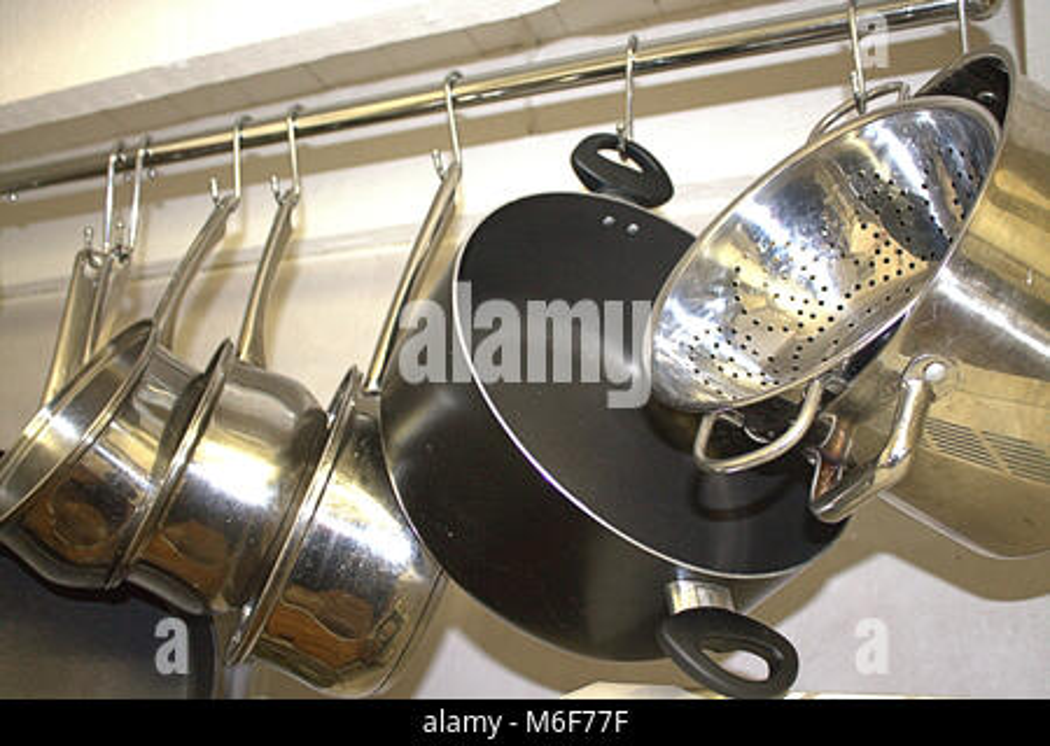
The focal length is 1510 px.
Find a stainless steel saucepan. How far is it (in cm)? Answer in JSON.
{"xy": [355, 530], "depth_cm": 93.9}
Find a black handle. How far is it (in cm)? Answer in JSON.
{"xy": [729, 639], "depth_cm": 79.7}
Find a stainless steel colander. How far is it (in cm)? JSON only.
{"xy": [815, 262], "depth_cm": 90.3}
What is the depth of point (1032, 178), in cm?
75.4
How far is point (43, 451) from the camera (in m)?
0.947
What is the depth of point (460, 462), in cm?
85.3
